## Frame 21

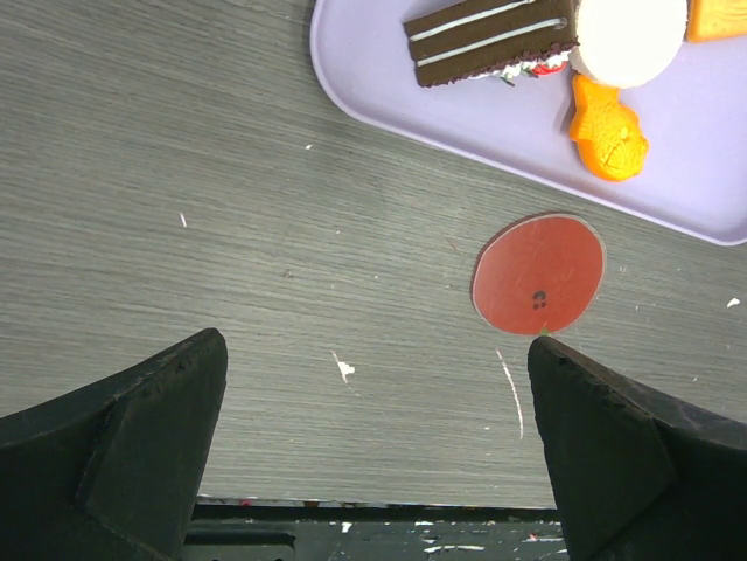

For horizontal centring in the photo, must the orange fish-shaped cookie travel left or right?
left

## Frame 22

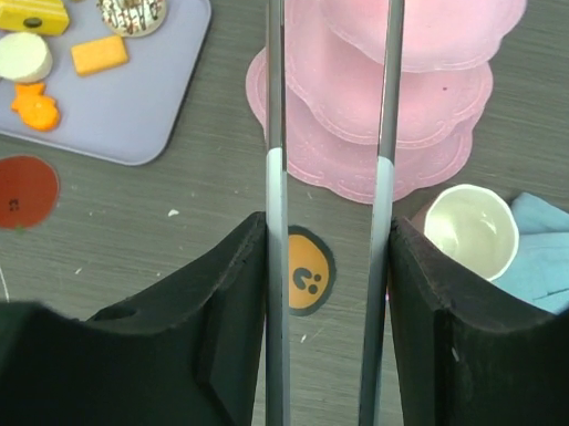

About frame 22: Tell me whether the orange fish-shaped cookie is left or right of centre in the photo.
left

